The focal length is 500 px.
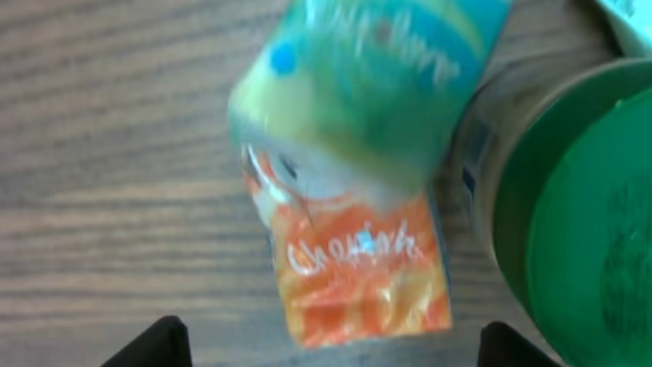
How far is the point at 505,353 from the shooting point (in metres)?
0.082

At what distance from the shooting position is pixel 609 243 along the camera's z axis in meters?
0.088

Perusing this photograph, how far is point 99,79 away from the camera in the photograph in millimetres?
173

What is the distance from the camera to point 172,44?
0.553 feet

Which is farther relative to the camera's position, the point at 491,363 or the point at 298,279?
the point at 298,279

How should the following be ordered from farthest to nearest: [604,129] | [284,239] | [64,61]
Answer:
[64,61]
[284,239]
[604,129]

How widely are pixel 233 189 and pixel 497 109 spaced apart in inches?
3.73

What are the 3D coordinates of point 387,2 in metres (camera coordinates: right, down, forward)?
(0.015, -0.044, 0.120)

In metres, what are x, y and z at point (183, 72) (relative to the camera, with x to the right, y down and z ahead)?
(-0.048, -0.038, 0.170)

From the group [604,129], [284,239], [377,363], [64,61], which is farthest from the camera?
[377,363]

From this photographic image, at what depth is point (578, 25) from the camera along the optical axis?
0.156 meters

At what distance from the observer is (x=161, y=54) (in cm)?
17.0

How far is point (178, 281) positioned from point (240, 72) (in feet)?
0.264

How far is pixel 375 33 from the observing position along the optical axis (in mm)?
120

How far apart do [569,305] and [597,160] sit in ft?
0.089

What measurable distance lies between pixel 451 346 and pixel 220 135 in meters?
0.114

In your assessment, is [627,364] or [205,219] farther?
[205,219]

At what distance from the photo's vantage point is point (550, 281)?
0.090 metres

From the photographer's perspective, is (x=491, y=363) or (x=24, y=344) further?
(x=24, y=344)

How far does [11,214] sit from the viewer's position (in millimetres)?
188

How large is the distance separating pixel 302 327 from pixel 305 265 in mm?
21

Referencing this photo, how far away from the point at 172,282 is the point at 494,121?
0.427 feet

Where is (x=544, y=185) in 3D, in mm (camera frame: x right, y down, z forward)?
(39, 0, 87)
